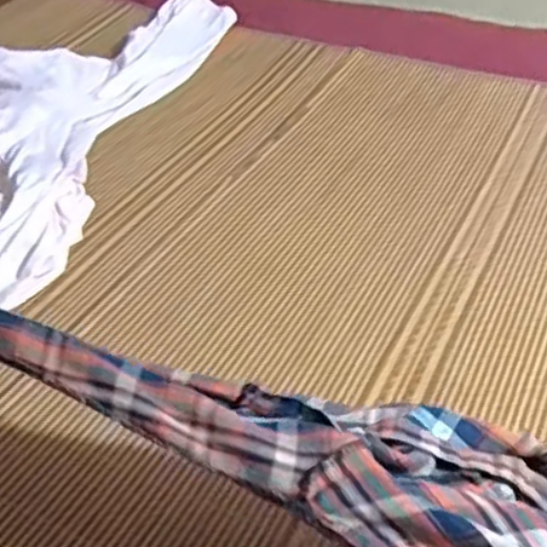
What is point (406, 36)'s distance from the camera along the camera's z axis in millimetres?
1268

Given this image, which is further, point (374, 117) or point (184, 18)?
point (184, 18)

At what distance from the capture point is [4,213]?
79.2 cm

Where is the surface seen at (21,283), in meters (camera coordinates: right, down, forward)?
(-0.238, 0.010, 0.760)

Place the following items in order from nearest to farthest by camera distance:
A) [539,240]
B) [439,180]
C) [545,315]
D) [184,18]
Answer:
[545,315] < [539,240] < [439,180] < [184,18]

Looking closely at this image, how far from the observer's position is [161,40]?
1.190 metres

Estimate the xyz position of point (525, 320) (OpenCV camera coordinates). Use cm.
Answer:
(23.3, 4.4, 78.4)

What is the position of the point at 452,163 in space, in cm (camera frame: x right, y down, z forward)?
(20.9, -12.9, 99.5)

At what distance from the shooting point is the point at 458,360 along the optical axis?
2.403 feet

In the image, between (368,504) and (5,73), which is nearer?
(368,504)

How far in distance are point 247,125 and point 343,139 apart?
0.123 meters

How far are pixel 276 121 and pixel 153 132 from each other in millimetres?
162

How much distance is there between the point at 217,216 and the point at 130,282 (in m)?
0.133

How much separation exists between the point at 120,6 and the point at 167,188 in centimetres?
51.7

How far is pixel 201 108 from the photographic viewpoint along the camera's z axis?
3.594ft

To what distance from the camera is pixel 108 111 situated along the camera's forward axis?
1.060 m

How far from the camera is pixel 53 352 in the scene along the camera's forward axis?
0.445m

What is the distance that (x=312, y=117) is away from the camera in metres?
1.085

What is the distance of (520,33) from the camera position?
4.313 feet

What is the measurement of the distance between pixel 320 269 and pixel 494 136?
32.4cm

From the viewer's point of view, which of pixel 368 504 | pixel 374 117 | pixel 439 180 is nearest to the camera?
pixel 368 504

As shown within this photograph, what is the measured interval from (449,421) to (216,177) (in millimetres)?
530
